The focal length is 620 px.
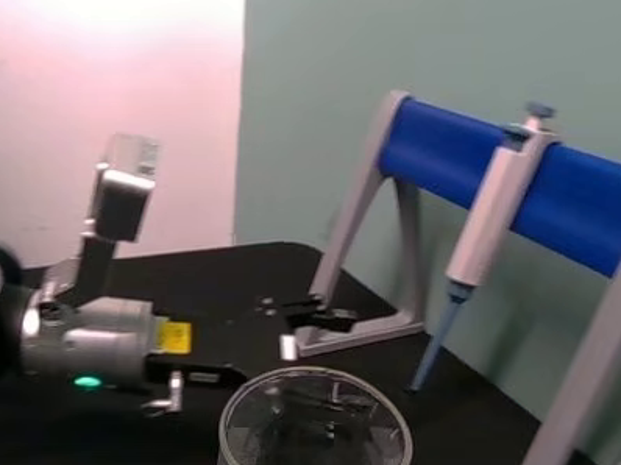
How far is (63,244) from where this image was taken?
1042 mm

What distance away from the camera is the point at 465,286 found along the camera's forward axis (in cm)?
46.3

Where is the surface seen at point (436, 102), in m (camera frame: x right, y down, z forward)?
(0.135, -0.140, 0.679)

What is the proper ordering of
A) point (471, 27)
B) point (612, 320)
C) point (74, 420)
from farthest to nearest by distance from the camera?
1. point (471, 27)
2. point (74, 420)
3. point (612, 320)

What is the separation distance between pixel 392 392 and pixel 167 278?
320 millimetres

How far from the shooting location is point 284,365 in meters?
0.40

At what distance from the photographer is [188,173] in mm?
1111

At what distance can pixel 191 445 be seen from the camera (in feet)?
1.62

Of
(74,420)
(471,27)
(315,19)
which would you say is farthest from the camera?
(315,19)

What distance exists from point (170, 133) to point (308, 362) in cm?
58.5

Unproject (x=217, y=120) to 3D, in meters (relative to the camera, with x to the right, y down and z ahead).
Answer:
(-0.167, -0.199, 1.101)

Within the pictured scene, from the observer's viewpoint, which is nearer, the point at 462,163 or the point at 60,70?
the point at 462,163

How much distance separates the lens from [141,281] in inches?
29.26

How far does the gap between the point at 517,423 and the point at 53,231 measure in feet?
2.61

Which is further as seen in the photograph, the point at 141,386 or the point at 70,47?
the point at 70,47

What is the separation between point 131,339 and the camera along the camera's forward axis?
37.7 centimetres

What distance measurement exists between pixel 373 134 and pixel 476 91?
0.12 meters

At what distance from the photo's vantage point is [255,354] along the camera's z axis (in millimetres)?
405

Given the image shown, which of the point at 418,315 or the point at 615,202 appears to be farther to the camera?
the point at 418,315

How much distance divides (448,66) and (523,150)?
0.820 feet

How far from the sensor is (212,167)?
1131 millimetres

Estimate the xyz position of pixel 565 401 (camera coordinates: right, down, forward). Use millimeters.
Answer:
(166, 111, 403)

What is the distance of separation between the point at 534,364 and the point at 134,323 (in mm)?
393
